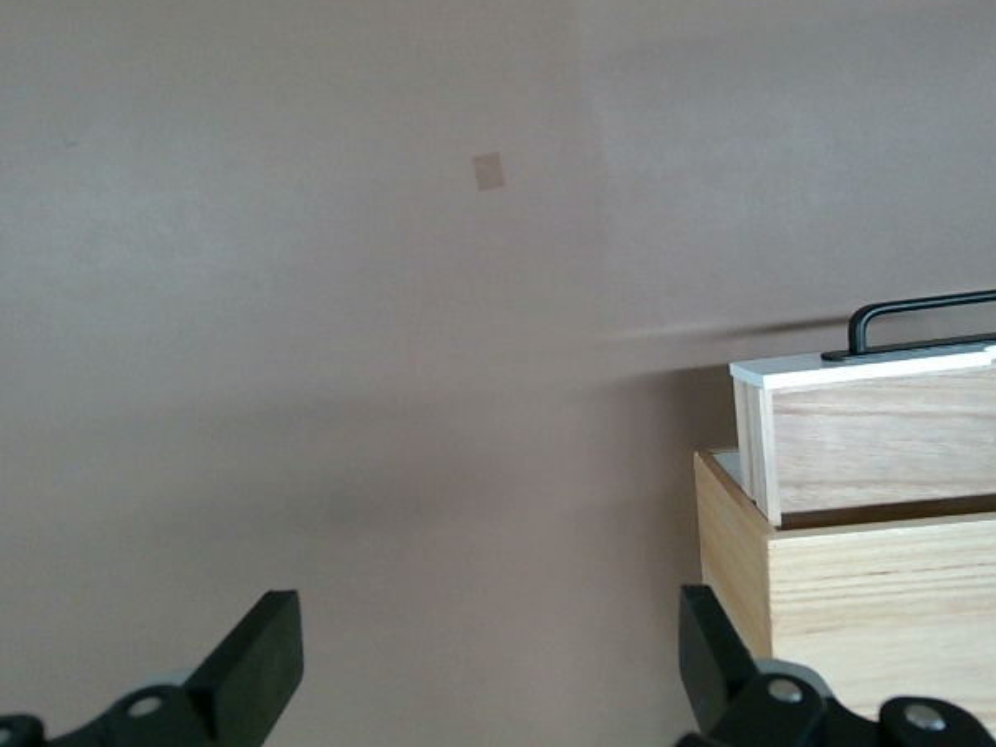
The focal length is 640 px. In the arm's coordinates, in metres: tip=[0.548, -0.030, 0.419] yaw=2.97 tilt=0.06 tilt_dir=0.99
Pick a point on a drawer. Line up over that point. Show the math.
Drawer: at (909, 435)
Where the gripper would land: (534, 358)
Gap right in the picture ≈ 0.242 m
Gap up in the picture ≈ -0.027 m
Picture right, in the arm's axes = (cos(yaw), sin(yaw)) = (cos(2.97), sin(2.97)) = (-0.985, 0.171)
Picture up, in the arm's axes = (-sin(yaw), cos(yaw)) = (-0.171, -0.985)
Move = gap right · picture right + gap up · picture up = 0.242 · (-0.985, 0.171) + (-0.027) · (-0.171, -0.985) = (-0.234, 0.068) m
Target = tip + move = (0.548, -0.030) + (-0.234, 0.068) = (0.314, 0.038) m
Length of the move = √((-0.234)² + 0.068²) = 0.244 m
Lined up before moving (within 0.02 m)? 0.244 ≥ 0.02, so no
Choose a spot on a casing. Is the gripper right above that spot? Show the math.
Casing: at (892, 599)
Where the gripper would land: (534, 358)
Gap right in the picture ≈ 0.226 m
Gap up in the picture ≈ -0.125 m
Picture right, in the arm's axes = (cos(yaw), sin(yaw)) = (cos(2.97), sin(2.97)) = (-0.985, 0.171)
Picture up, in the arm's axes = (-sin(yaw), cos(yaw)) = (-0.171, -0.985)
Move = gap right · picture right + gap up · picture up = 0.226 · (-0.985, 0.171) + (-0.125) · (-0.171, -0.985) = (-0.201, 0.162) m
Target = tip + move = (0.548, -0.030) + (-0.201, 0.162) = (0.347, 0.132) m
Length of the move = √((-0.201)² + 0.162²) = 0.258 m
Lined up (within 0.02 m)? 0.258 ≥ 0.02, so no
